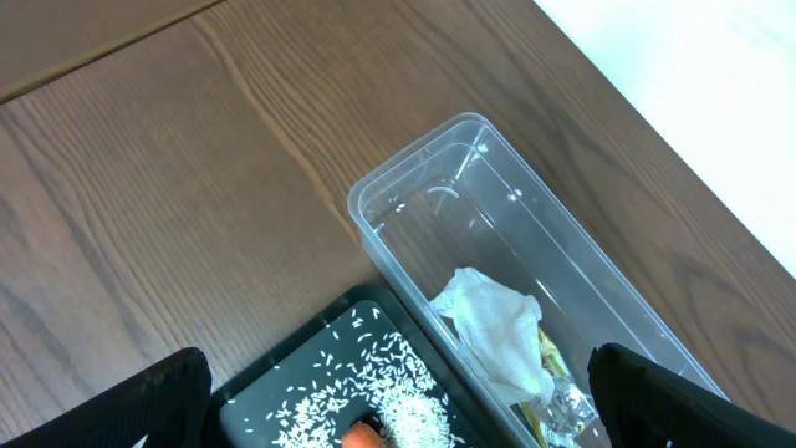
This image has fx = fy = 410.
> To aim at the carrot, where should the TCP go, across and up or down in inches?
1.2 inches left and 8.3 inches down
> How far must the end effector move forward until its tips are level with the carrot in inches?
5.5 inches
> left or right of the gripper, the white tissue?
Right
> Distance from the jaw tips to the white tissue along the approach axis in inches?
8.4 inches
